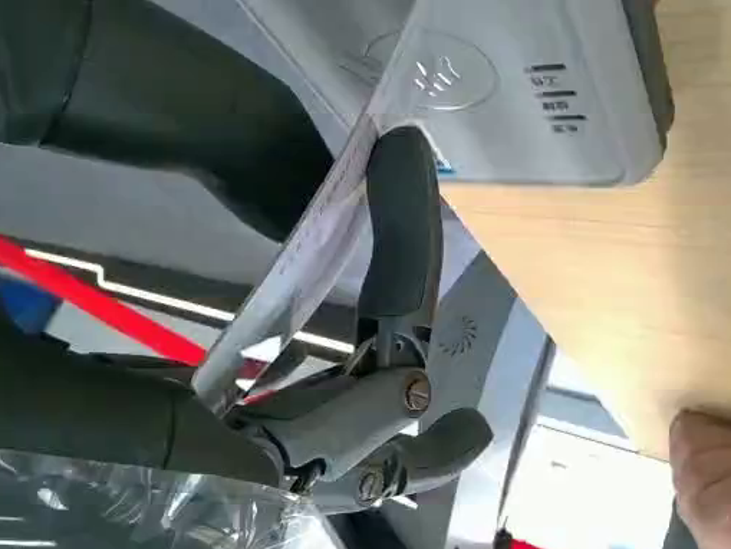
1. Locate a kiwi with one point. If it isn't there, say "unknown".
unknown
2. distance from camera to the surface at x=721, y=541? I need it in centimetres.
32.7
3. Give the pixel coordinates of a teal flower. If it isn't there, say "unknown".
unknown
